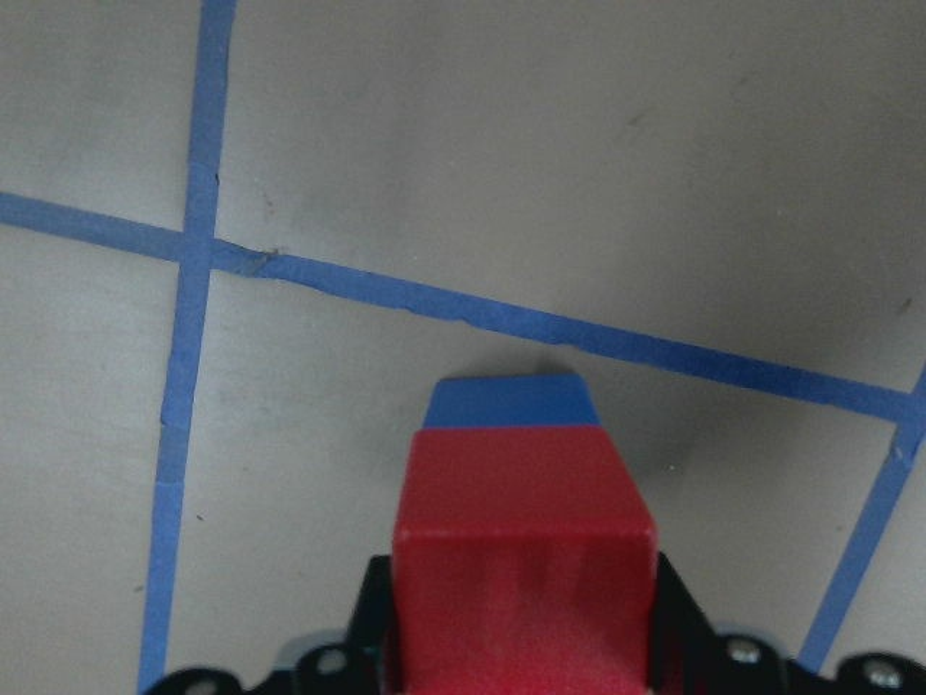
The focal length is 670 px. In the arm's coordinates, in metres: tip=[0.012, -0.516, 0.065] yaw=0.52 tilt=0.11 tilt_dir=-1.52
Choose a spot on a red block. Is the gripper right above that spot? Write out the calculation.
Red block: at (523, 543)
Where the gripper would land: (515, 589)
Gap right in the image ≈ 0.001 m
Gap up in the image ≈ 0.027 m
Image right, in the arm's axes = (cos(yaw), sin(yaw)) = (cos(0.52), sin(0.52)) = (0.868, 0.497)
Image up, in the arm's axes = (-sin(yaw), cos(yaw)) = (-0.497, 0.868)
Move = gap right × image right + gap up × image up = 0.001 × (0.868, 0.497) + 0.027 × (-0.497, 0.868) = (-0.013, 0.024) m
New position = tip + move = (0.012, -0.516) + (-0.013, 0.024) = (-0.001, -0.492) m
Distance to move = √((-0.013)² + 0.024²) = 0.027 m
Lined up (within 0.02 m)? 0.027 ≥ 0.02, so no
